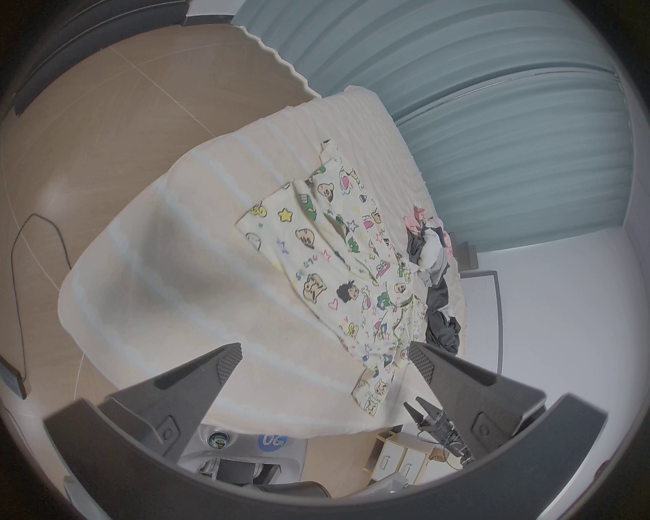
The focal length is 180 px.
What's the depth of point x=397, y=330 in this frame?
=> 0.455 metres
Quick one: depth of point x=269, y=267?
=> 0.231 metres
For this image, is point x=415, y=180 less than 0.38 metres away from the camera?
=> no
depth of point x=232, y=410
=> 0.159 metres
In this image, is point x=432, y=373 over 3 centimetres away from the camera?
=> yes
